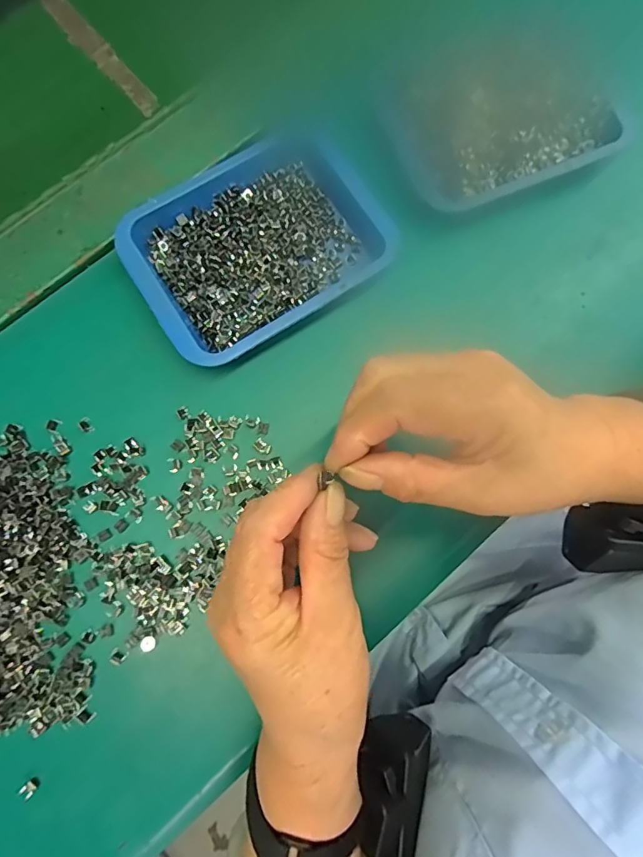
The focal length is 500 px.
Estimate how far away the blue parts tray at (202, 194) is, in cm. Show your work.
Endpoints: (149, 306), (361, 177)
Actual size ≈ 16.2 cm
Size in pixels = √((361 - 149)² + (306 - 177)²) = 248 px
Depth = focal length × actual size / size in pixels = 500 × 16.2 / 248 = 32.7 cm
